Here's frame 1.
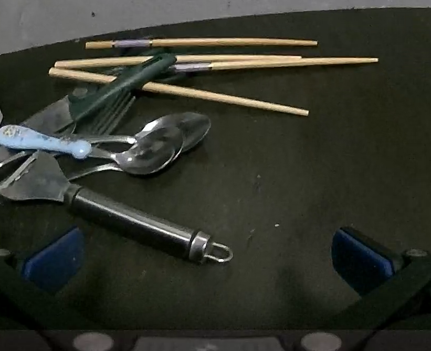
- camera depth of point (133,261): 235 mm
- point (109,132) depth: 298 mm
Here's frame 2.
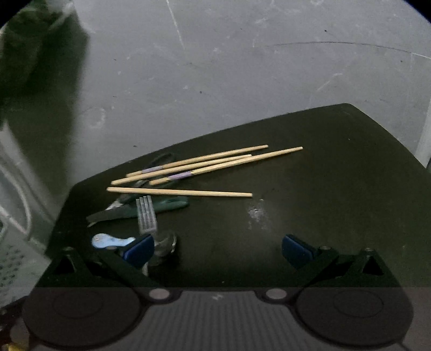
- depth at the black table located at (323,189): 220 mm
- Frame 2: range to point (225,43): 267 mm
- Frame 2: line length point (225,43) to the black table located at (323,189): 267 mm
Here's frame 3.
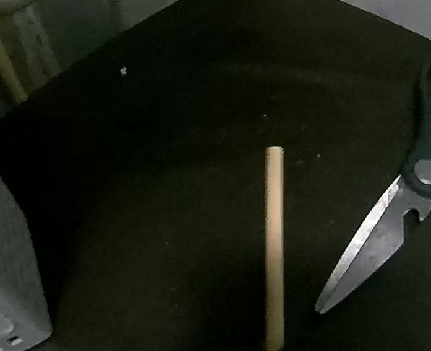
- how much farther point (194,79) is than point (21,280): 107 mm
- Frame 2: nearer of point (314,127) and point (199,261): point (199,261)
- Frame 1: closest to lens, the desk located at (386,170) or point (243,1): the desk located at (386,170)
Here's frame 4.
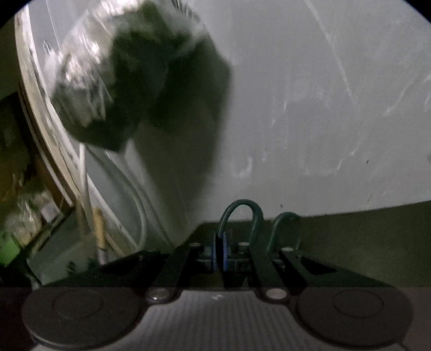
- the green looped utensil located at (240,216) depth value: 414 mm
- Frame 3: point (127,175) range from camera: 235 mm
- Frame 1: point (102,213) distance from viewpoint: 242 mm
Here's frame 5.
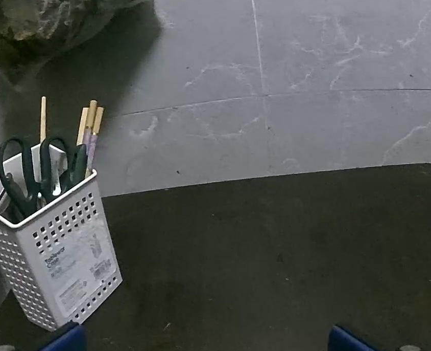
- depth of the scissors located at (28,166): 342 mm
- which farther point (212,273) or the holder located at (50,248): point (212,273)
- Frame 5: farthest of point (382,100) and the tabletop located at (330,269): point (382,100)
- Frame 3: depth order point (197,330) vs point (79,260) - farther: point (79,260)
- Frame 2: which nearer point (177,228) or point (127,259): point (127,259)
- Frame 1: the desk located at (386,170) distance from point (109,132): 215 mm
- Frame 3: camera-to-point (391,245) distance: 192 mm
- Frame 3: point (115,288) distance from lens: 195 mm
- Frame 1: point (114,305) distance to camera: 217 mm
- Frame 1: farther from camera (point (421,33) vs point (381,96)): point (421,33)
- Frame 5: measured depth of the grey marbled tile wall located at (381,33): 573 mm
